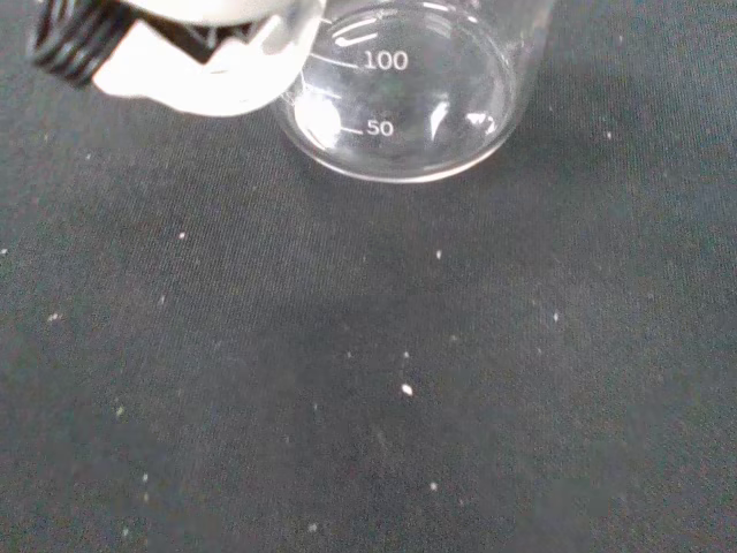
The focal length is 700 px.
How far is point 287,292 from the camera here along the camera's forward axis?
0.513 ft

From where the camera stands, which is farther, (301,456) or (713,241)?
(713,241)

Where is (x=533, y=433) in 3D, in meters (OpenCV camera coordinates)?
(0.032, 0.031, 0.141)

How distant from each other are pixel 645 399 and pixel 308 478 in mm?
70

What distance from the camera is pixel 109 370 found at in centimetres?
14.9

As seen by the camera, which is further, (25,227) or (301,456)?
(25,227)

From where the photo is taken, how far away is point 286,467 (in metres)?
0.14

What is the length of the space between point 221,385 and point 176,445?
14 mm

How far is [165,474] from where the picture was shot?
0.14 meters

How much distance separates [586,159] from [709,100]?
1.53 inches

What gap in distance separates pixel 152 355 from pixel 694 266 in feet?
0.40

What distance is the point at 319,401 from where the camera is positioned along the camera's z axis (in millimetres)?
144

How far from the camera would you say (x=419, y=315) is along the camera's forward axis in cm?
15.3

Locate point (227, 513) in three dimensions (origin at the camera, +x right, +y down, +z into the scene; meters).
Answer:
(-0.027, 0.045, 0.134)

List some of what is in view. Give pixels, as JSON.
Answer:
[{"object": "beaker", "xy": [405, 105]}]

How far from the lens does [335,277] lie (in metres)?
0.16

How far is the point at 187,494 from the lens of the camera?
136mm
